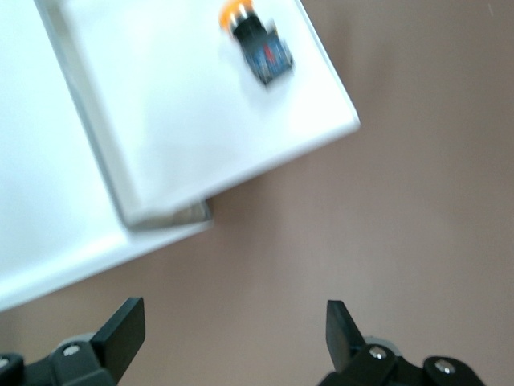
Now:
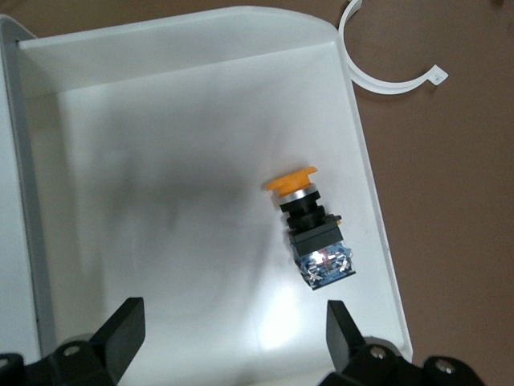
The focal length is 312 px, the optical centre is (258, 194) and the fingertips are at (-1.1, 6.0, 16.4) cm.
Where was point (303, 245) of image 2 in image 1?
[250, 48]
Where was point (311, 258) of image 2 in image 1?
[258, 55]
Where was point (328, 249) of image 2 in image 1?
[269, 45]
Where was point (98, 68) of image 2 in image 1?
out of view
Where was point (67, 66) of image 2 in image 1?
out of view
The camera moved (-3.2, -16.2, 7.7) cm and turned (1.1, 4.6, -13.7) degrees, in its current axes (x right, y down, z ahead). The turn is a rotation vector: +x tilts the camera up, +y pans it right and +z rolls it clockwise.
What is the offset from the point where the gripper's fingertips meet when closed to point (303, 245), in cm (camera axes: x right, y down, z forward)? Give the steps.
Same point in image 1: (250, 48)
Lens distortion: small
Without the rotation = (250, 48) rotated by (-1.1, -4.6, 13.7) degrees = (259, 54)
Parallax in y = 54 - 245 = -191 px
Pixels from centre = 54 - 194 = -140 px
Depth = (focal length * move down - pixels from centre * move ahead) / parallax = (312 * (-16.2) - (-140) * 7.7) / (-191) = (-5054.4 - (-1078)) / (-191) = -3976.4 / (-191) = 20.8 cm
Right of the camera = (x - centre x) * depth / focal length = (303 - 258) * 20.8 / 312 = 3.0 cm
Down from the camera = (y - centre y) * depth / focal length = (245 - 194) * 20.8 / 312 = 3.4 cm
From the fingertips = (right, down, depth) - fingertips = (3.0, 3.4, 20.8) - (-1.1, 6.0, 16.4) = (4.1, -2.6, 4.4) cm
Between the fingers? no
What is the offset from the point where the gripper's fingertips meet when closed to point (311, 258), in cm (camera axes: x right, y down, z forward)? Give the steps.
Same point in image 1: (258, 55)
Lens distortion: small
Without the rotation = (258, 55) rotated by (-1.1, -4.6, 13.7) degrees = (265, 63)
Parallax in y = 63 - 258 = -195 px
Pixels from centre = 63 - 194 = -131 px
Depth = (focal length * move down - pixels from centre * move ahead) / parallax = (312 * (-16.2) - (-131) * 7.7) / (-195) = (-5054.4 - (-1008.7)) / (-195) = -4045.7 / (-195) = 20.7 cm
Right of the camera = (x - centre x) * depth / focal length = (311 - 258) * 20.7 / 312 = 3.5 cm
Down from the camera = (y - centre y) * depth / focal length = (258 - 194) * 20.7 / 312 = 4.2 cm
From the fingertips = (right, down, depth) - fingertips = (3.5, 4.2, 20.7) - (-1.1, 6.0, 16.4) = (4.6, -1.8, 4.3) cm
Between the fingers? no
